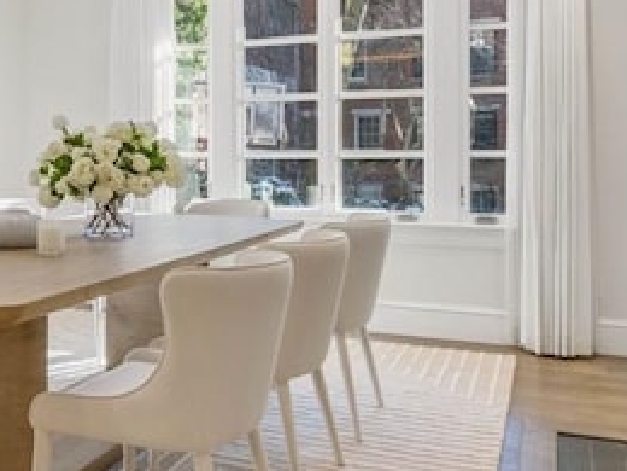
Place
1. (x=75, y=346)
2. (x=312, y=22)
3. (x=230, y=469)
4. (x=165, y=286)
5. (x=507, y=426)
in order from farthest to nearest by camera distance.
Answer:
(x=312, y=22) > (x=75, y=346) > (x=507, y=426) > (x=230, y=469) > (x=165, y=286)

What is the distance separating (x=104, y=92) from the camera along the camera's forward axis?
19.6ft

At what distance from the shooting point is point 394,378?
4457mm

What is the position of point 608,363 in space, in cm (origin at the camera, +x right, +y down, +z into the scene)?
(155, 67, 502)

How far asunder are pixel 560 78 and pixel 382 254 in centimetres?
210

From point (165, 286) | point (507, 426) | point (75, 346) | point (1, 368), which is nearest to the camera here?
point (165, 286)

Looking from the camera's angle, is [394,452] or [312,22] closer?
[394,452]

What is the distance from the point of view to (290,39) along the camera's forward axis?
563cm

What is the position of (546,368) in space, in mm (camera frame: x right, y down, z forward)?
(1196, 691, 4861)

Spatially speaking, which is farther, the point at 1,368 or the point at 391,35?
the point at 391,35

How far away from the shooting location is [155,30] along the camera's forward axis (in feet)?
18.5

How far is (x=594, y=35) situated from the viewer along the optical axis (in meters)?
5.03

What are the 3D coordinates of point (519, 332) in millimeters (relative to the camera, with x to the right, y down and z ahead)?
(1164, 548, 5290)

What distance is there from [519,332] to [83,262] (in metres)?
3.36

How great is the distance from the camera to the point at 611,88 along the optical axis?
5.06m

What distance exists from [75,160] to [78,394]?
3.87 ft

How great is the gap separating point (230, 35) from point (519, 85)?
6.33 ft

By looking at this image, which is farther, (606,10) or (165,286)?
(606,10)

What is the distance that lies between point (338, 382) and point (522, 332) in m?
1.42

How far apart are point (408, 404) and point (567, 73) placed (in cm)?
217

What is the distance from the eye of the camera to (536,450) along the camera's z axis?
3556 mm

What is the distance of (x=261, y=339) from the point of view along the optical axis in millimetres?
2115

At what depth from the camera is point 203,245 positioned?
302 cm
